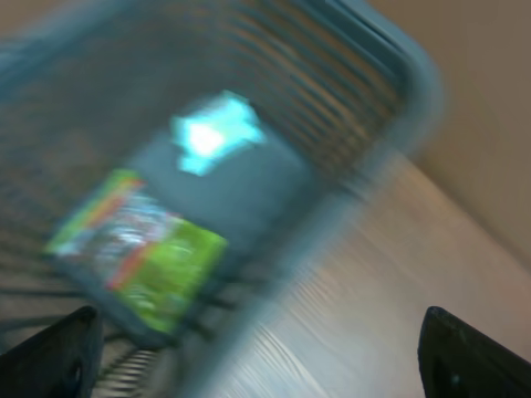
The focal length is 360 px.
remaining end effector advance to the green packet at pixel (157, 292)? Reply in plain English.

Only counting the approach direction, the green packet at pixel (157, 292) is forward of the fingertip plane by 11.6 in.

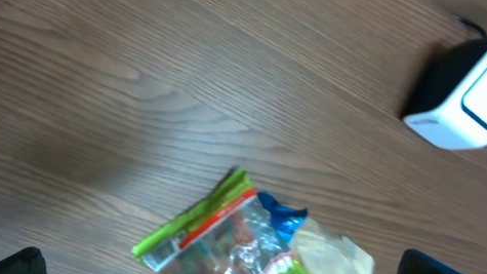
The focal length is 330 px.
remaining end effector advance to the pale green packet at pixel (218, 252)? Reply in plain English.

Only counting the approach direction, the pale green packet at pixel (218, 252) is forward of the fingertip plane by 6.8 in.

